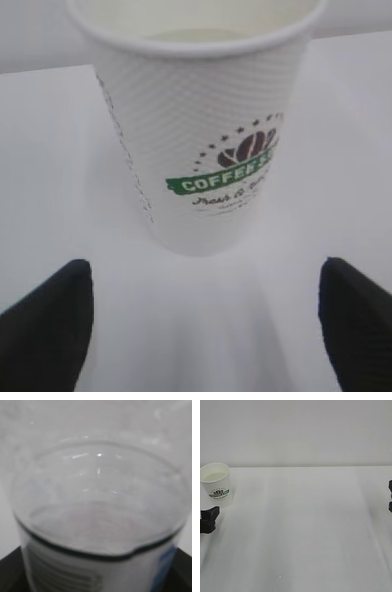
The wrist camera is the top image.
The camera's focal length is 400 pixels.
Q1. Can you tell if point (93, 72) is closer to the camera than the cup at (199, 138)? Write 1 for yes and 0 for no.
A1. 0

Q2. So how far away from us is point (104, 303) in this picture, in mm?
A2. 182 millimetres, roughly.

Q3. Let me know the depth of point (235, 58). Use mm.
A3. Roughly 107 millimetres from the viewpoint.

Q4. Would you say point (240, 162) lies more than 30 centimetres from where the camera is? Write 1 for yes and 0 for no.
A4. 0

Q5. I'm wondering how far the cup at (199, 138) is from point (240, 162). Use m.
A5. Best guess: 0.023 metres.

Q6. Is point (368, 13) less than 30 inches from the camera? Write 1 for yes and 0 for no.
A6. 1

